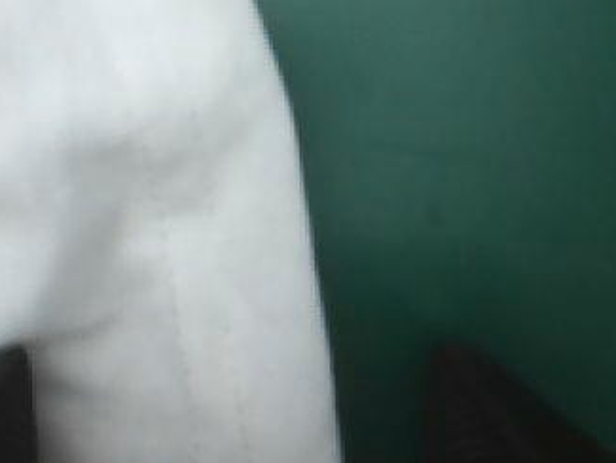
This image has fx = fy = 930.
> Please determine how far apart the table near (575,99) and the spot at pixel (488,198) are. Answer in inches. Just the number.
0.6
> How far off is the table near (575,99) from whoever took this picture in inches? Just the number.
4.7
> What depth would a depth sensor at the camera report for the spot at pixel (97,84) in inches? Just the number.
4.4
> Please estimate how far the spot at pixel (351,23) lies from the spot at pixel (69,192). Answer in inches. Just the number.
1.6
